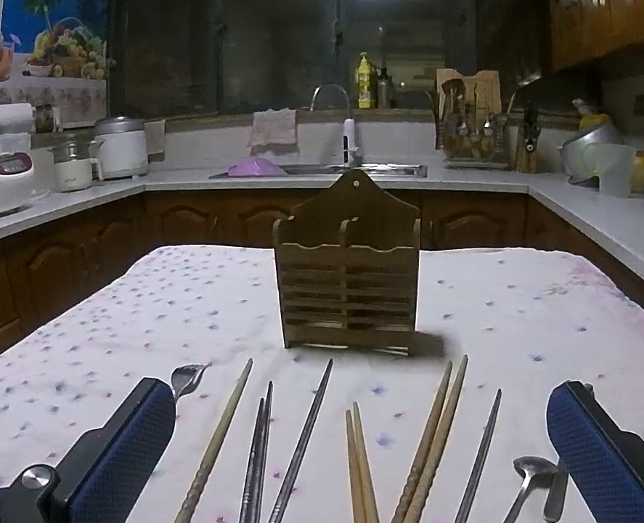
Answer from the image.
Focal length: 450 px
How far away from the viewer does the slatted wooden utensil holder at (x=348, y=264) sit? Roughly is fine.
17in.

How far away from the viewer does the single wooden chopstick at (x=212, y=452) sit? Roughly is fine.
12in.

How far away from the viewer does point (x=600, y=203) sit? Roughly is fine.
40in.

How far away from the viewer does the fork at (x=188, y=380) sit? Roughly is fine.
16in.

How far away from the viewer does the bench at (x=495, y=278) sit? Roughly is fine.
25in.

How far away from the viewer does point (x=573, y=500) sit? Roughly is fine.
9in.

